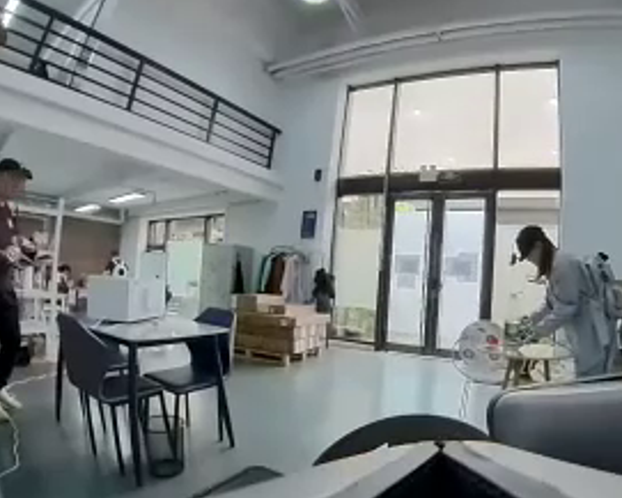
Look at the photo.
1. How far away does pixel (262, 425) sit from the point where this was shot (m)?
~2.35 meters
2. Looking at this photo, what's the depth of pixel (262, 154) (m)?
~5.99 meters
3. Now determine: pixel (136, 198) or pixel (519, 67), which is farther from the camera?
pixel (136, 198)
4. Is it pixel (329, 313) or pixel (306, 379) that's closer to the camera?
pixel (306, 379)
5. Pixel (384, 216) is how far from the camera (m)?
~4.94 meters
